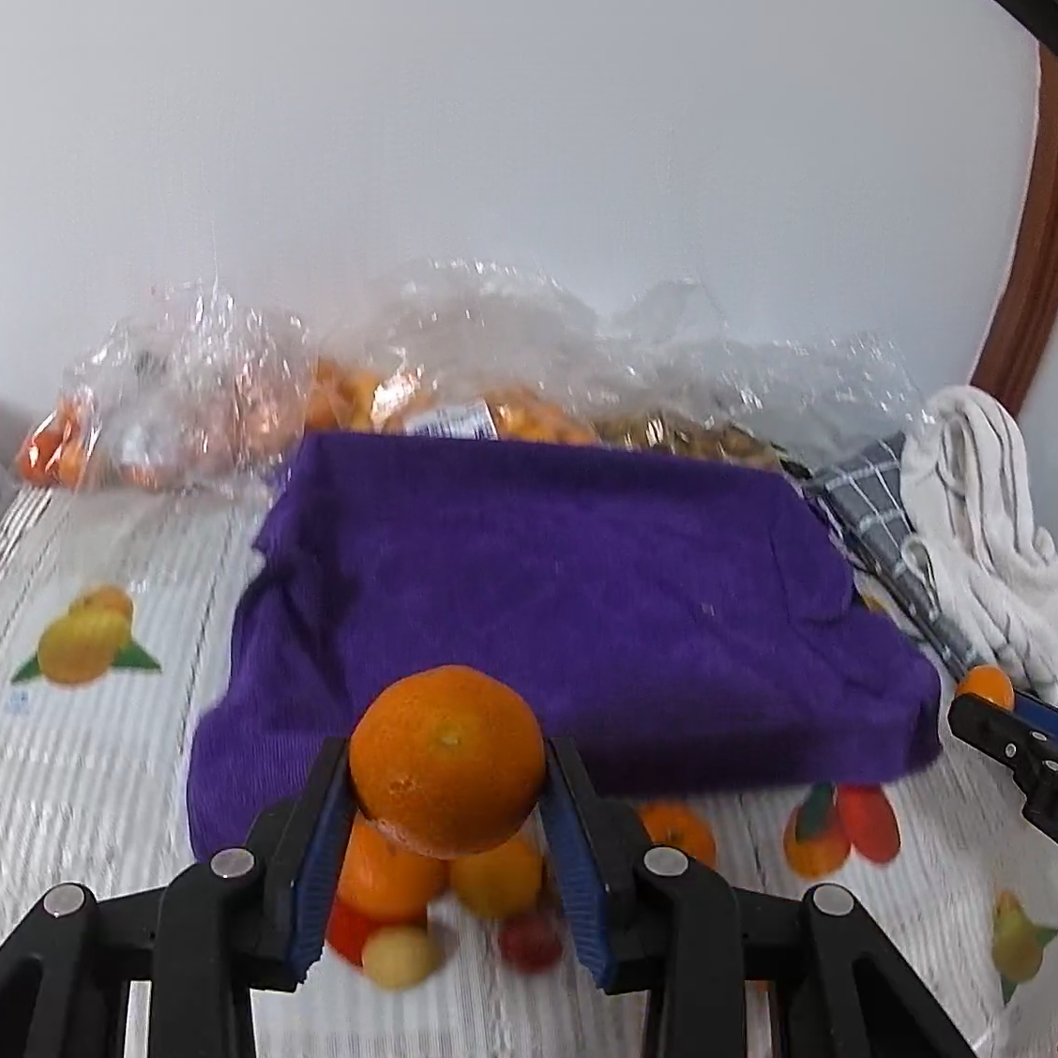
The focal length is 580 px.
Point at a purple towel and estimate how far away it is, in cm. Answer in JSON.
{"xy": [672, 613], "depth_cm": 29.9}
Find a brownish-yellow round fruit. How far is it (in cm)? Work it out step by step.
Pixel: (447, 749)
Endpoints: (357, 791), (541, 734)
Apparent span = √((541 - 357)² + (791 - 734)²) = 193 px
Actual span ≈ 3.8 cm
Depth = focal length × actual span / apparent span = 580 × 3.8 / 193 = 11.4 cm
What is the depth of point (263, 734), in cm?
19.3
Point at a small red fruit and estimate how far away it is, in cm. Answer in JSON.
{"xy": [531, 948], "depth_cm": 17.0}
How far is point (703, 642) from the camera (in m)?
0.29
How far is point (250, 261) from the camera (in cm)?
35.7
